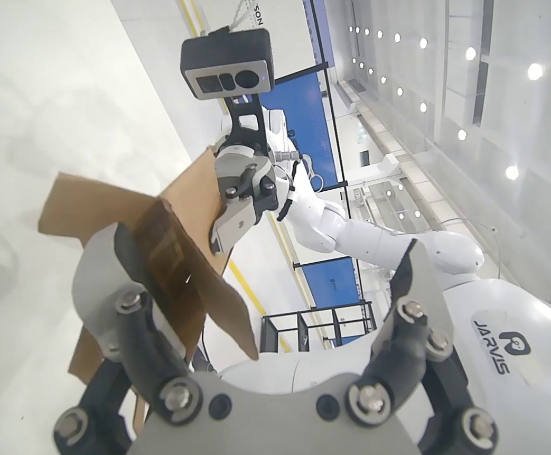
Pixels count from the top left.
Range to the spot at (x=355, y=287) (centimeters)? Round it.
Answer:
I'd estimate 405 cm.
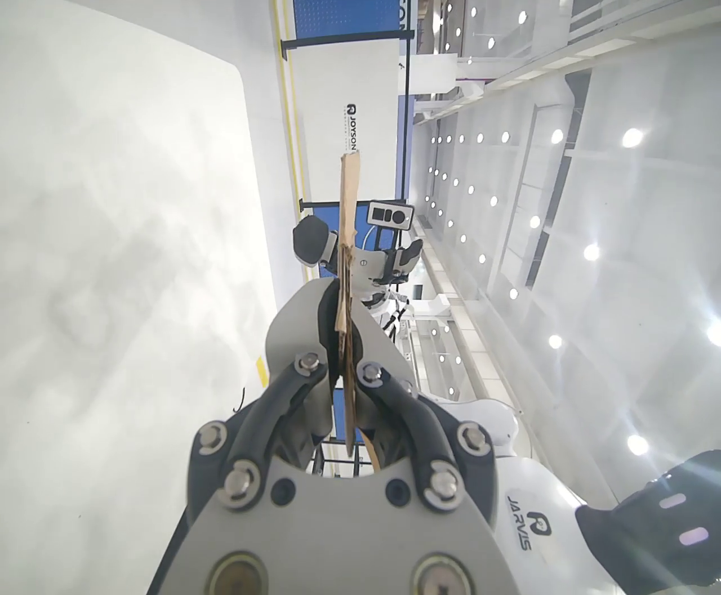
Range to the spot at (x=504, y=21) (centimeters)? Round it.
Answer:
I'd estimate 448 cm.
